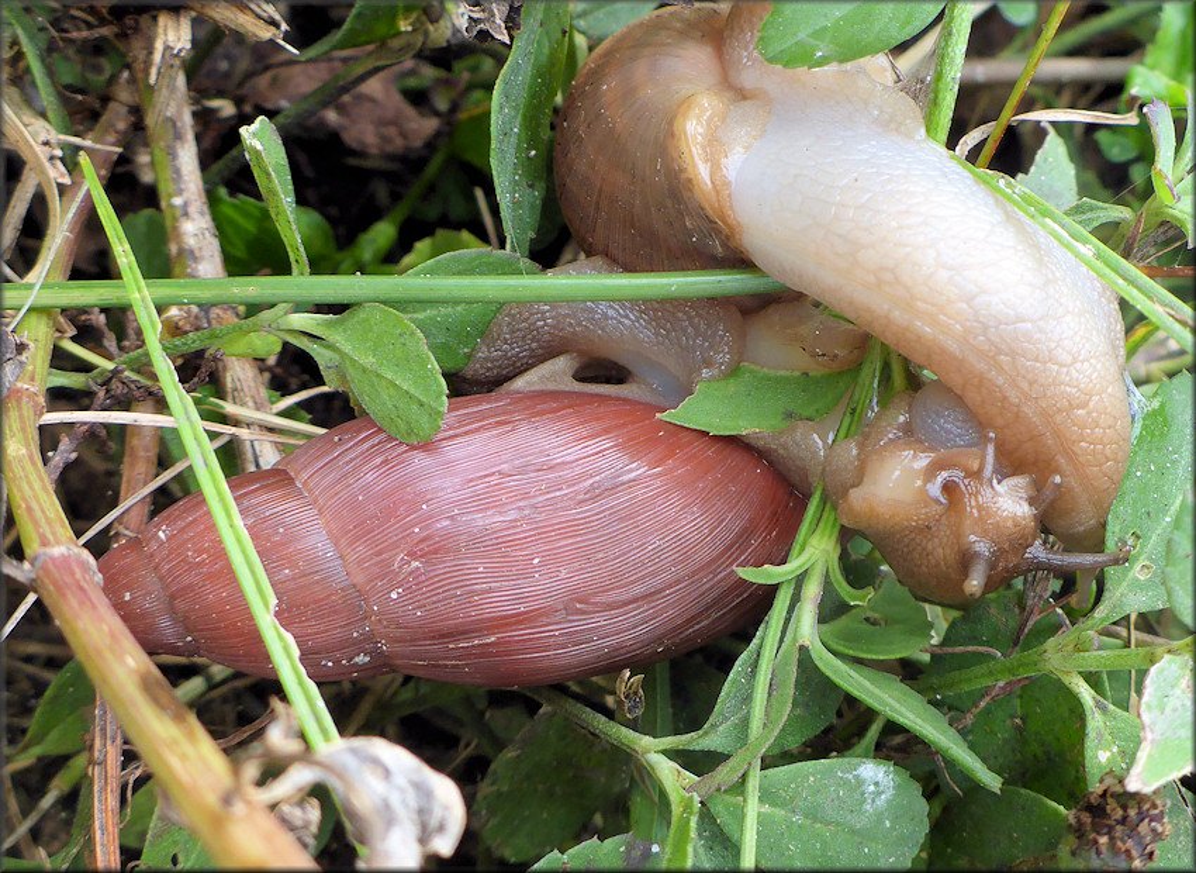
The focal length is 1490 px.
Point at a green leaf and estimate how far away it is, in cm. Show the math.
Pixel: (1151, 506)
Opposite edges: (1120, 616), (1182, 373)
Span in pixels = √((1182 − 1120)² + (616 − 373)²) = 251 px
Real span ≈ 1.7 cm
Depth = focal length × real span ÷ span in pixels = 1490 × 1.7 ÷ 251 = 10.1 cm
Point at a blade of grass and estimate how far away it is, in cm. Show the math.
Pixel: (404, 287)
Opposite edges: (4, 293), (781, 287)
Span in pixels = √((781 − 4)² + (293 − 287)²) = 777 px
Real span ≈ 5.4 cm
Depth = focal length × real span ÷ span in pixels = 1490 × 5.4 ÷ 777 = 10.4 cm
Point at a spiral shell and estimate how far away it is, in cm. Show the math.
Pixel: (477, 549)
Opposite edges: (106, 583), (798, 516)
Span in pixels = √((798 − 106)² + (583 − 516)²) = 695 px
Real span ≈ 4.8 cm
Depth = focal length × real span ÷ span in pixels = 1490 × 4.8 ÷ 695 = 10.3 cm
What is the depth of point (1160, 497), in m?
0.100
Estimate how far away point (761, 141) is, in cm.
11.1
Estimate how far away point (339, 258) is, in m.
0.132
